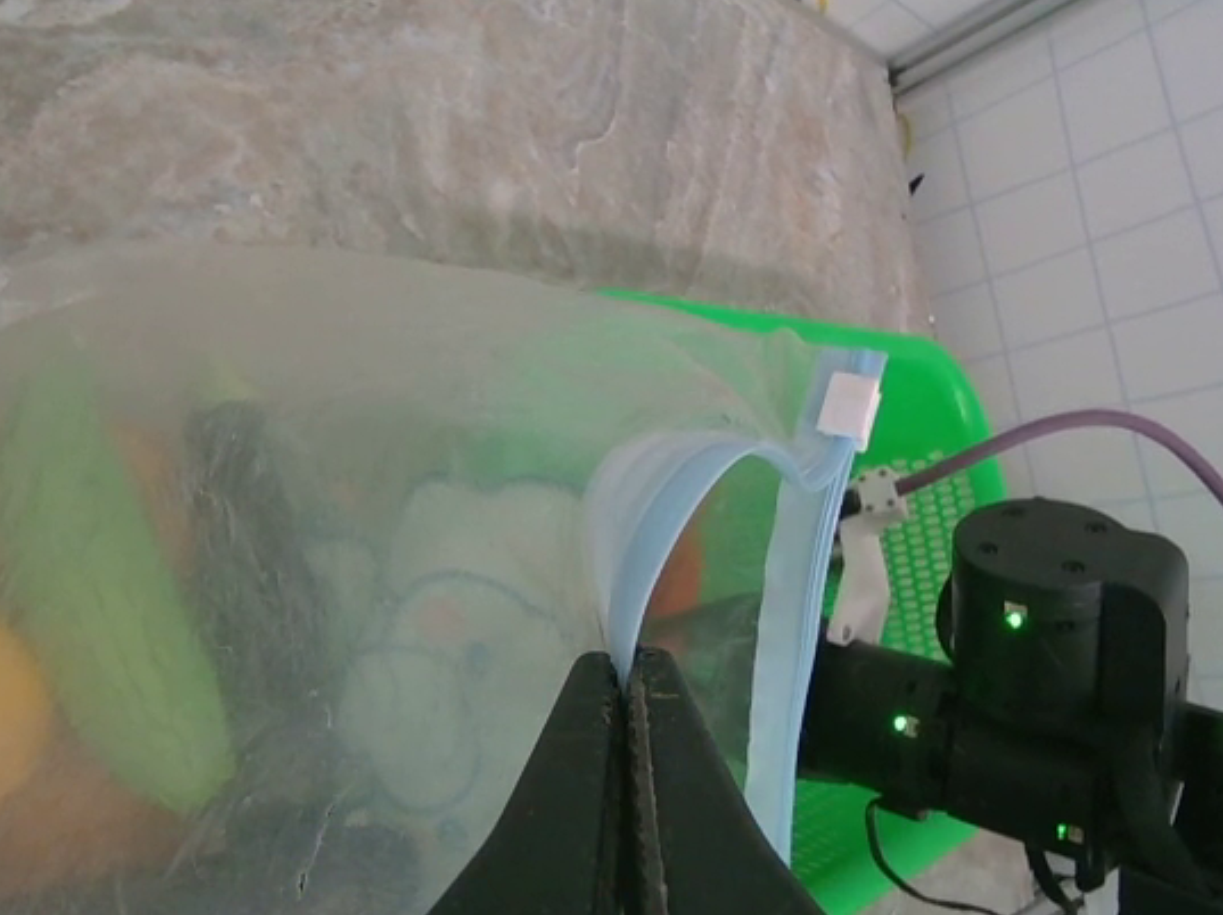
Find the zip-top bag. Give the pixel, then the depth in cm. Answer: x=342, y=435, 31.7 centimeters
